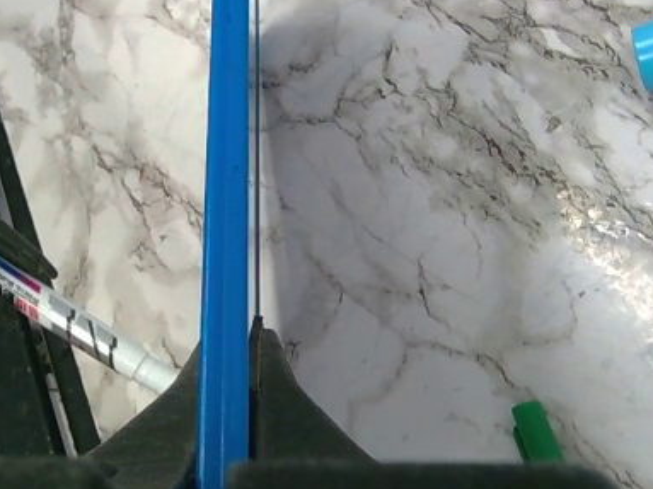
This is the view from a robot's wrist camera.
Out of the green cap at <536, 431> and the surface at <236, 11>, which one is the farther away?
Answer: The green cap at <536, 431>, by depth.
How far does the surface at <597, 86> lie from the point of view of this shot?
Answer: Roughly 28.1 cm.
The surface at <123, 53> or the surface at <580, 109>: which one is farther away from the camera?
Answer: The surface at <123, 53> is deeper.
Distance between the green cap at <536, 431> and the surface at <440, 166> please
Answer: About 12.0 cm apart.
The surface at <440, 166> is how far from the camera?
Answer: 30.4 cm, roughly.
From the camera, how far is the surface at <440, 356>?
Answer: About 27.9 cm.
